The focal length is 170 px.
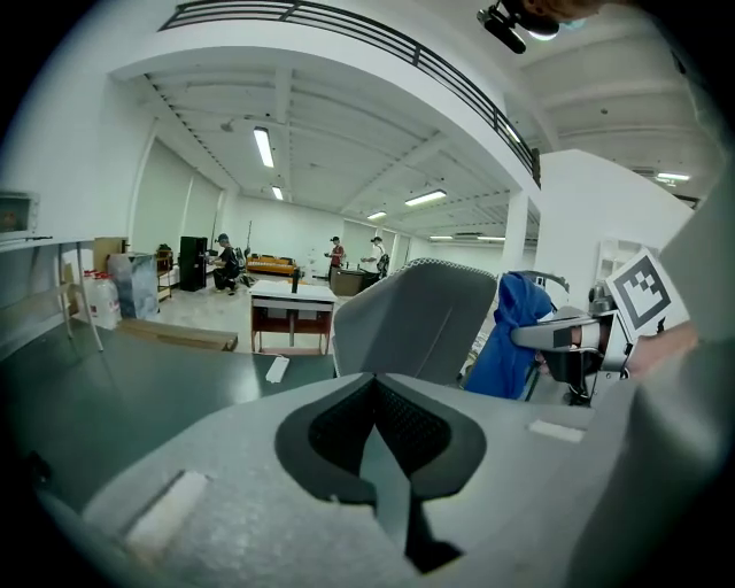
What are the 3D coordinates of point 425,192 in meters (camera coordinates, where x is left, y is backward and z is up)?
(-1.282, -3.627, 2.274)

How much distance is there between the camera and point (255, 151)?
254.1 cm

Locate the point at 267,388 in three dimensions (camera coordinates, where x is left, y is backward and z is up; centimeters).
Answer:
(58.3, -82.5, -55.9)

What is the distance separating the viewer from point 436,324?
365mm

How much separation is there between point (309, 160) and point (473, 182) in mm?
3233

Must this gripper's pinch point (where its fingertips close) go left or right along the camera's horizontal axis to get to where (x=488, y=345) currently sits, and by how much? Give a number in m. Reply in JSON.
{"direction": "right", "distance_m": 0.152}

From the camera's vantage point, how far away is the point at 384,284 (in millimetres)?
312

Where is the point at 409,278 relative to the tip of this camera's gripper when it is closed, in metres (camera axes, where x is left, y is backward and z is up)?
(-0.060, -0.187, 0.074)

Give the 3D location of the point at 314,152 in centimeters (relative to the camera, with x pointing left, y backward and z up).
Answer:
(103.6, -264.3, 256.2)

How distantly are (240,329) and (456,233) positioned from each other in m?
5.911

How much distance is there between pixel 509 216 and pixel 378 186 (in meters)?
2.660

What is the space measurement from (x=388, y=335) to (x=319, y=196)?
5.634 metres

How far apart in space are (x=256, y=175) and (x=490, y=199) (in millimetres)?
5736

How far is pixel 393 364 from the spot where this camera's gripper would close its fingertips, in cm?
30.7

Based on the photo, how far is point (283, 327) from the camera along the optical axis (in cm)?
138.3

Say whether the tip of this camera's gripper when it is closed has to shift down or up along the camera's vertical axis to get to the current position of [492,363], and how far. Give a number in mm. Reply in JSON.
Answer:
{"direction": "down", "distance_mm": 43}

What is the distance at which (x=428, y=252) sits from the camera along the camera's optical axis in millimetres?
5312

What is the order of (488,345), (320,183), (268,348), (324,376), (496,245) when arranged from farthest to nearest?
(496,245)
(320,183)
(268,348)
(324,376)
(488,345)

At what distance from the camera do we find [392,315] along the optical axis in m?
0.324

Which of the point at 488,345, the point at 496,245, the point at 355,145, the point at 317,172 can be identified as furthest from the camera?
the point at 496,245

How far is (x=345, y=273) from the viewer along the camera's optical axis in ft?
13.315

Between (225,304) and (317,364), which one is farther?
(225,304)

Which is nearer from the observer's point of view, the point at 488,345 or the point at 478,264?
the point at 488,345

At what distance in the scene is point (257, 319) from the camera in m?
1.243

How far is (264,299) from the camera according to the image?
1083 millimetres

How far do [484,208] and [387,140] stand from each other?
289.3 cm
